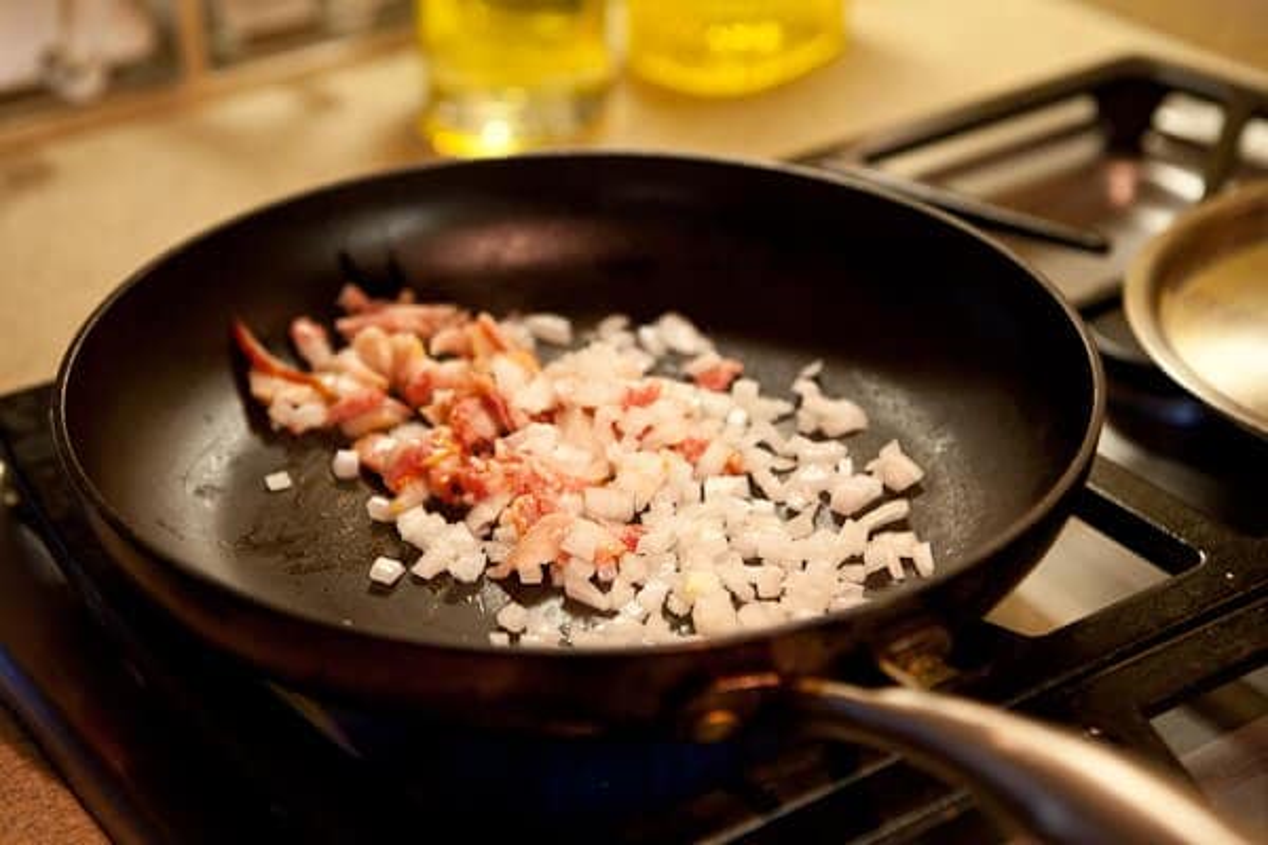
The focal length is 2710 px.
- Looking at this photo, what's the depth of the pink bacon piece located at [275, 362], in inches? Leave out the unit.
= 31.9
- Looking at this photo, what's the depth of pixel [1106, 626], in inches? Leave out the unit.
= 27.8
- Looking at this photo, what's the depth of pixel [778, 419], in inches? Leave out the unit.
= 31.7
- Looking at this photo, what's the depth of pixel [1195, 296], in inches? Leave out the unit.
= 33.4
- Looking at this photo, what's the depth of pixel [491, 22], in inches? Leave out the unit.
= 38.9
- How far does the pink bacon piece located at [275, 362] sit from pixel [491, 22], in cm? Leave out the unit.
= 22.5
